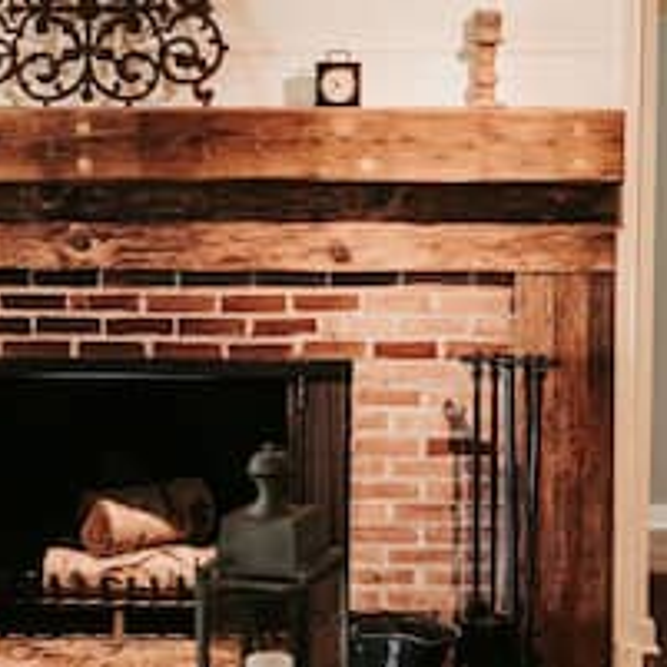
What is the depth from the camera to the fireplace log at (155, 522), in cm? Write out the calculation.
Edge pixels: (78, 526), (214, 506)
Physical span across the line of sight ≈ 38.0 cm
Apparent span = sqrt((214 - 78)^2 + (526 - 506)^2) = 137 px
Focal length ≈ 1730 px
Distance = focal length * physical span / apparent span = 1730 * 38.0 / 137 = 479.9 cm
